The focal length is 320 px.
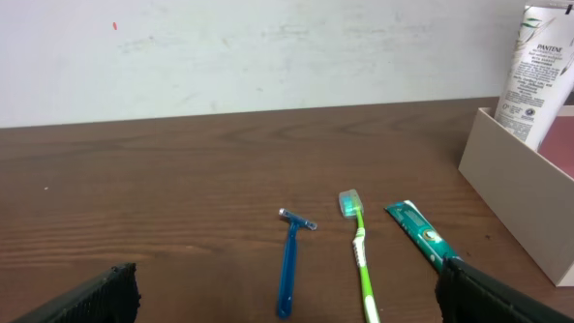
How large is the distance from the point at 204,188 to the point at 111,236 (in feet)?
0.397

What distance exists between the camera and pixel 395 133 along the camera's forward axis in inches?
20.88

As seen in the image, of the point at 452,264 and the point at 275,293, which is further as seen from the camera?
the point at 275,293

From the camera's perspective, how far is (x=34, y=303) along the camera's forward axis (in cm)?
27.1

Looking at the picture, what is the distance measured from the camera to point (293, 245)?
1.053 feet

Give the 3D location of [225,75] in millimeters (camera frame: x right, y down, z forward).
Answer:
(-113, -155, 570)

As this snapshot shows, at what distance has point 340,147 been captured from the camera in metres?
0.495

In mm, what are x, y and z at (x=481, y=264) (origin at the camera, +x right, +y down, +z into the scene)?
(187, 99, 302)

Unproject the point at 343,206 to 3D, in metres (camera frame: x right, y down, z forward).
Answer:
(0.064, 0.052, 0.362)

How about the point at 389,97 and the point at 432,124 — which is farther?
the point at 389,97

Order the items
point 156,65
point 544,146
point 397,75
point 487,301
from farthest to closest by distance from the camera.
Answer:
1. point 397,75
2. point 156,65
3. point 544,146
4. point 487,301

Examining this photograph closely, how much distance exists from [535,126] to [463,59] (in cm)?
32.0

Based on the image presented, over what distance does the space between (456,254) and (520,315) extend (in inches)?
10.31

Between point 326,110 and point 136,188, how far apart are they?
14.50 inches

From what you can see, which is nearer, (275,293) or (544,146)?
(275,293)

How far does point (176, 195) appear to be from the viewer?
0.399 metres

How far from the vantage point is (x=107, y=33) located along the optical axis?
0.510 metres

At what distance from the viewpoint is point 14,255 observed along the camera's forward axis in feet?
1.043

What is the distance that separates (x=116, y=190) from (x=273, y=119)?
11.47 inches

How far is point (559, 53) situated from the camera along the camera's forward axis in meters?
0.305

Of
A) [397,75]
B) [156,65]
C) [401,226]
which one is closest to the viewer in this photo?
[401,226]

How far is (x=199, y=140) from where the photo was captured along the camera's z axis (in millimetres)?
521

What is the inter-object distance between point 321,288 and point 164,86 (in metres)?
0.458
